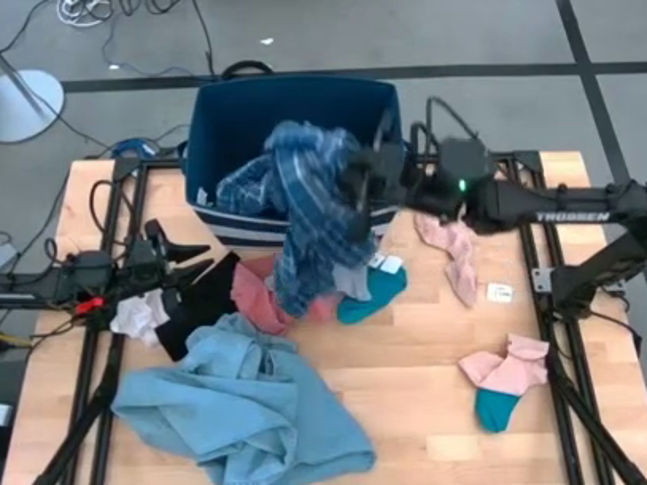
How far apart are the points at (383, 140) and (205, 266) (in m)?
0.395
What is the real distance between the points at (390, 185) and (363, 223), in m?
0.068
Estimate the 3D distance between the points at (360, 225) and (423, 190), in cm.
10.0
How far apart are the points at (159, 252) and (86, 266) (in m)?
0.135
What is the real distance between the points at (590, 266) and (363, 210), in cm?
44.6
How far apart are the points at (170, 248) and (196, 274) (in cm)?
6.3
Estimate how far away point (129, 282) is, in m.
0.856
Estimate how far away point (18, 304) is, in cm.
91.0
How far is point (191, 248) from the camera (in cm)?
90.7
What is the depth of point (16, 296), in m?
0.869
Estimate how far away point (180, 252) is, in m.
0.904
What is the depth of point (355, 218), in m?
0.658
